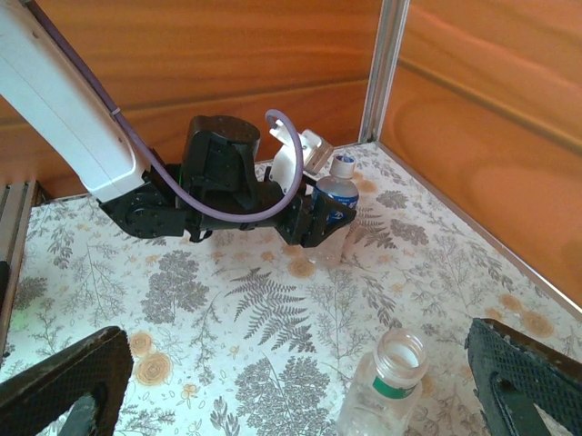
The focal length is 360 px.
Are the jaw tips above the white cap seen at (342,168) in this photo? No.
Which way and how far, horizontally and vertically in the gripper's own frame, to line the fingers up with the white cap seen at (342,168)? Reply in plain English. To line the gripper up with the white cap seen at (342,168) in its own frame, it should move 6.1 cm to the right and 7.3 cm down.
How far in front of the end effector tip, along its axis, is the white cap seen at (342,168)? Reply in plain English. Projected onto the approach axis, the distance from the fingertips to the white cap seen at (342,168) comes to 36.5 cm.
